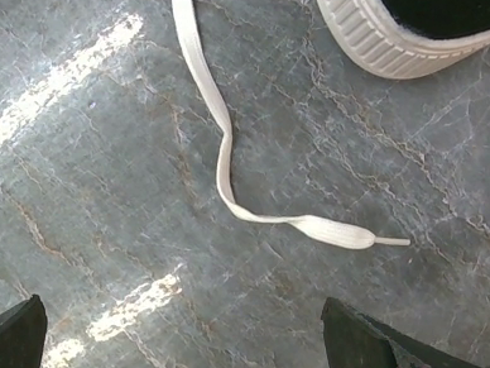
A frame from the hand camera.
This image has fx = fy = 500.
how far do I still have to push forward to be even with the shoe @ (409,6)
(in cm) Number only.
7.7
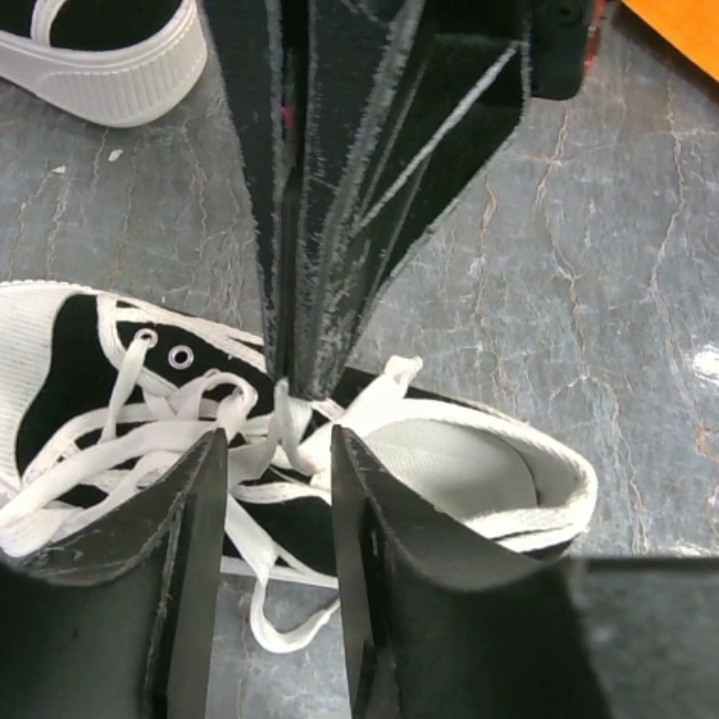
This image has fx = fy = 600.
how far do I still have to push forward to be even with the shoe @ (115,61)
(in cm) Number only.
18.5
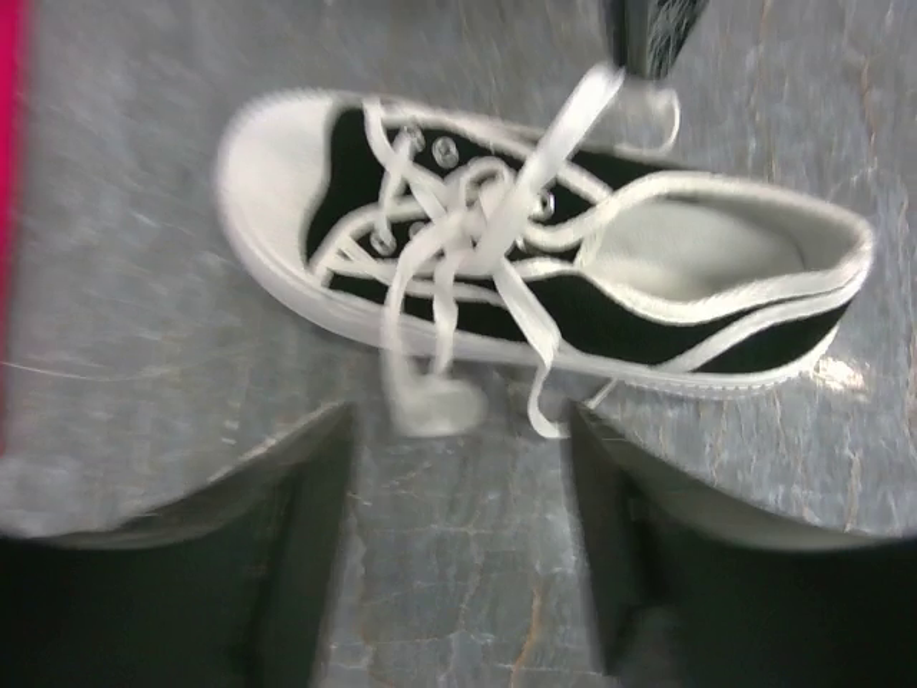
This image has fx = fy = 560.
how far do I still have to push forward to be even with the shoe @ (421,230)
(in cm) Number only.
8.3
